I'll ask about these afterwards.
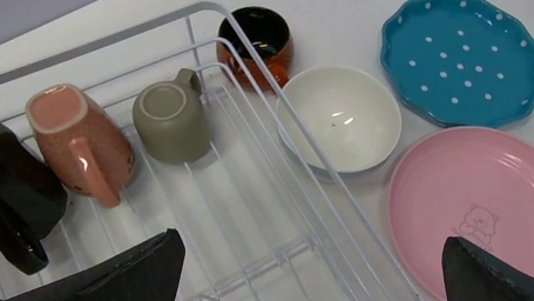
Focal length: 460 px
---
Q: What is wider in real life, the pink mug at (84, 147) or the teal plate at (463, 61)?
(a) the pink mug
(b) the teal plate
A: b
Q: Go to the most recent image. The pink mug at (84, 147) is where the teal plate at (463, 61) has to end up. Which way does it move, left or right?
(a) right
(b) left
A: b
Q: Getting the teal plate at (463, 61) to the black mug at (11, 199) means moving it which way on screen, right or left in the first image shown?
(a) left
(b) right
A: a
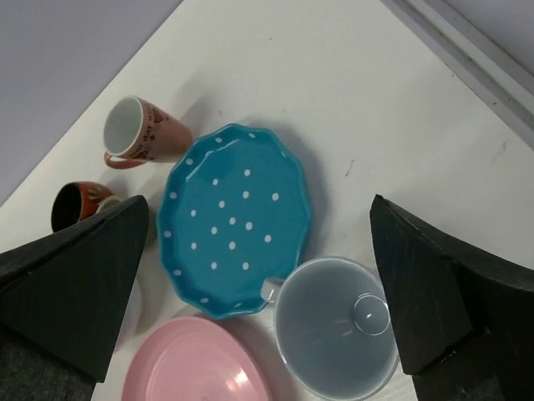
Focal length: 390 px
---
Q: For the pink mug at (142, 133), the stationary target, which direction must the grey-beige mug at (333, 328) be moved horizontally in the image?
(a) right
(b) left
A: b
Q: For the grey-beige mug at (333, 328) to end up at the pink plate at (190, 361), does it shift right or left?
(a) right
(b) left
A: b
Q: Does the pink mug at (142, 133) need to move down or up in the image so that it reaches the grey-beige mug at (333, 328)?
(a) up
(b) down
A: b
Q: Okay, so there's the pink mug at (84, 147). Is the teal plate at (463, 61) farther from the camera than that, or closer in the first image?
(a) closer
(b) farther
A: b
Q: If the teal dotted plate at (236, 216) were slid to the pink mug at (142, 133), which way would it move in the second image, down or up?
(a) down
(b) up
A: b
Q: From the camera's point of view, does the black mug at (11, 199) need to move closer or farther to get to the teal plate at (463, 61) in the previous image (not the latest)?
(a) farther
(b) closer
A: a
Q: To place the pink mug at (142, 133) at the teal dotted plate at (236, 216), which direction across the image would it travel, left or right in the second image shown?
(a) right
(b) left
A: a
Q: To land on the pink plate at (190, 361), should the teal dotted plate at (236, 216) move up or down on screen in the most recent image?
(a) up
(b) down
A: b
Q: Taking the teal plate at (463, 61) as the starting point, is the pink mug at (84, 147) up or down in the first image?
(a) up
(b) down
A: b
